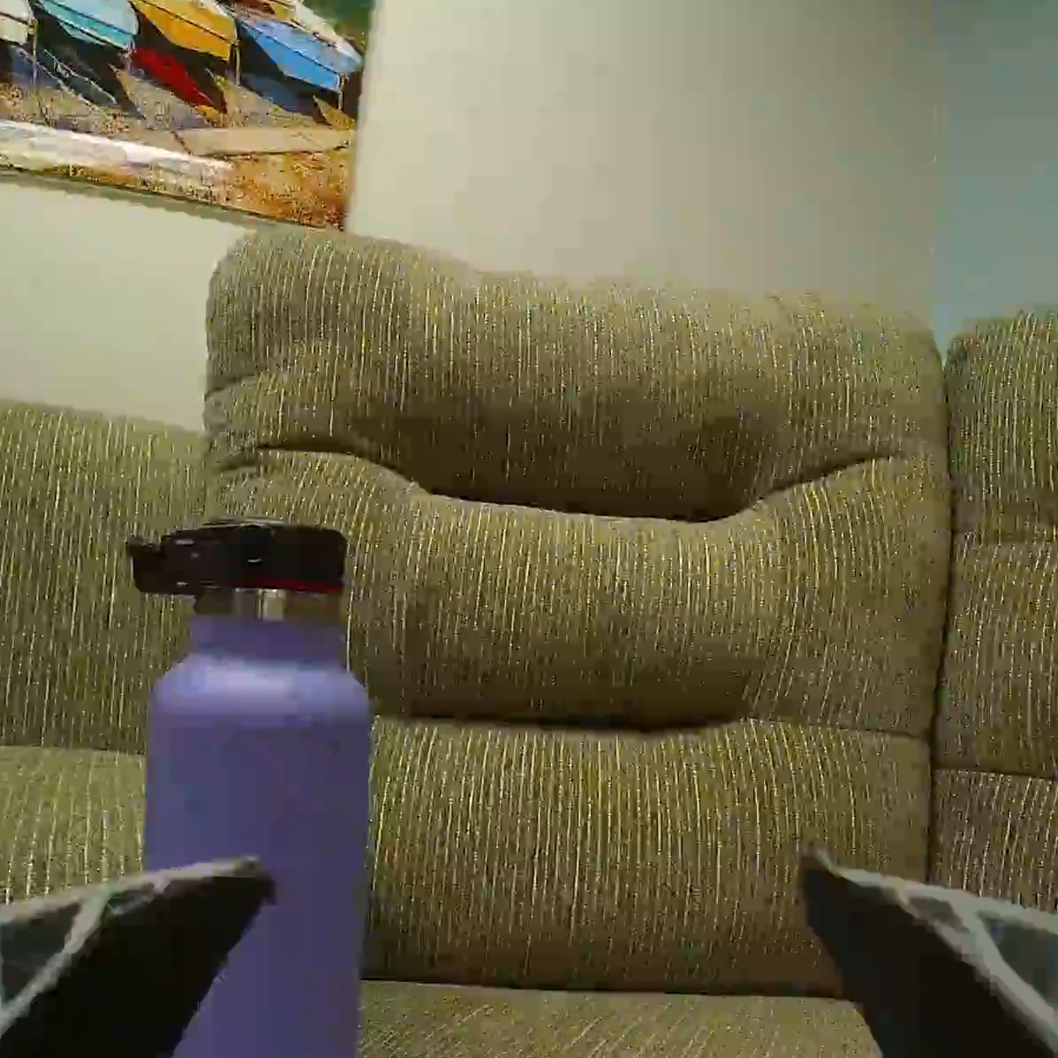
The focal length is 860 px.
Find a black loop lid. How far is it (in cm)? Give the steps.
Location: (212, 556)
Endpoints: (132, 558), (345, 556)
Apparent span = √((345 − 132)² + (558 − 556)²) = 213 px
Real span ≈ 7.0 cm
Distance from the camera = focal length × real span ÷ apparent span = 860 × 7.0 ÷ 213 = 28.3 cm
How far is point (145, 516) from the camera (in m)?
0.788
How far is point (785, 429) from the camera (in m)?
0.784
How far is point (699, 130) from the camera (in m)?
1.395
